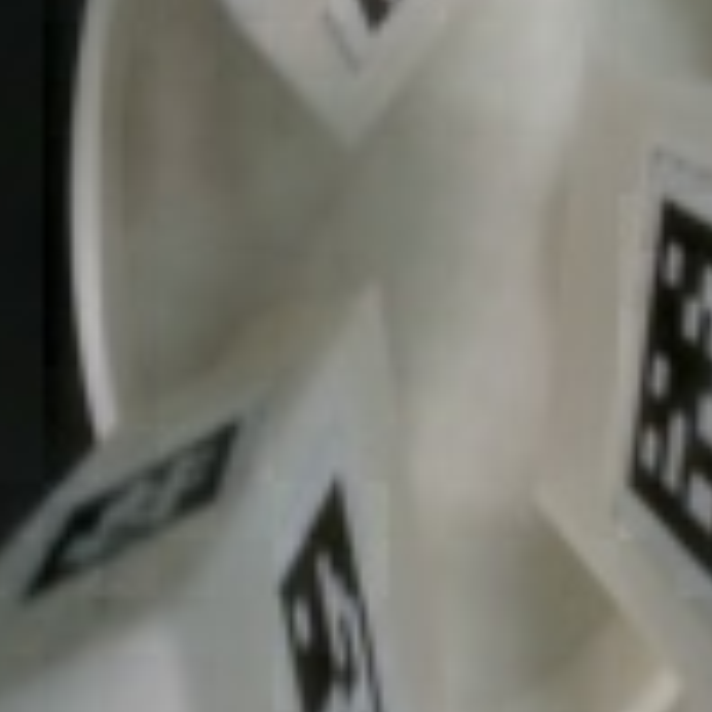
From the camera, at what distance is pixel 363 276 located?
6.69 inches

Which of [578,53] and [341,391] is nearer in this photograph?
[341,391]

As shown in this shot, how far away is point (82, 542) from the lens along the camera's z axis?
11.4 cm

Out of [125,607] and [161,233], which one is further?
[161,233]

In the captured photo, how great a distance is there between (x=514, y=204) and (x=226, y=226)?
0.140 feet

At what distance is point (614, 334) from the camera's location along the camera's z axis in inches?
5.31

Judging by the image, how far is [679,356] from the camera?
0.399ft

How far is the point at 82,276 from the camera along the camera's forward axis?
0.149 metres

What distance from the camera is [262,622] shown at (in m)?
0.102

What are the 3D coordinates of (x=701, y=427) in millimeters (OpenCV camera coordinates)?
(36, 4, 117)

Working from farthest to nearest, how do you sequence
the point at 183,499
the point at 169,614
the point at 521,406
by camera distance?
the point at 521,406 → the point at 183,499 → the point at 169,614

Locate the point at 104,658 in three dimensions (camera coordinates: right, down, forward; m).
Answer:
(-0.019, 0.013, 0.087)

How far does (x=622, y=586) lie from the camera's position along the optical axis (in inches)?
5.15

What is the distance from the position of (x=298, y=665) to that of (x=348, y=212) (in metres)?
0.068

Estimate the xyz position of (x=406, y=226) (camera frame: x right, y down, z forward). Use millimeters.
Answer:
(8, -11, 169)

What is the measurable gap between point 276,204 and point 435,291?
0.025m

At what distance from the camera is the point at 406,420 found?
0.565 feet

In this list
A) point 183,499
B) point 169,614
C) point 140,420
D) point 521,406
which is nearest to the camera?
point 169,614

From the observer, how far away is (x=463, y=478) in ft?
0.568

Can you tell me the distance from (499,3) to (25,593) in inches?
3.45

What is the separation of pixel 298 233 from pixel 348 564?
5.1cm

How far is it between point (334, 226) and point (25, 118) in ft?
0.165
